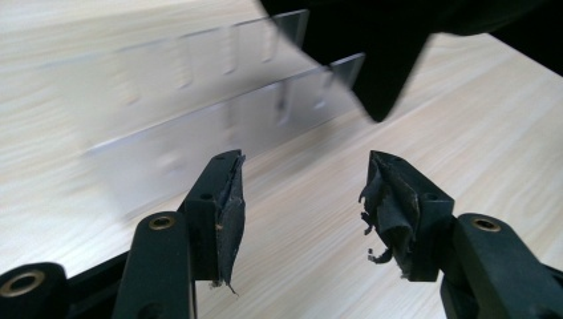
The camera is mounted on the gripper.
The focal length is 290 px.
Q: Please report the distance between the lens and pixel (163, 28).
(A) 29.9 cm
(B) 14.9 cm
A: A
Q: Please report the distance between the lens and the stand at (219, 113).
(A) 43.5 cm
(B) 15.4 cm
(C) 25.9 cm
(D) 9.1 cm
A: B
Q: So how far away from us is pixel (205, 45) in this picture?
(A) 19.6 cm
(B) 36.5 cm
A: A
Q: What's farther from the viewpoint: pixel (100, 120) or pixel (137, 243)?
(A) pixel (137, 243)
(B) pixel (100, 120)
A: B
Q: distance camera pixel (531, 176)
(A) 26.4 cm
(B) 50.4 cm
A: A
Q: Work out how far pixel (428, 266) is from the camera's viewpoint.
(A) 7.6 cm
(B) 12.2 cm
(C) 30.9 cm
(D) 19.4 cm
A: A
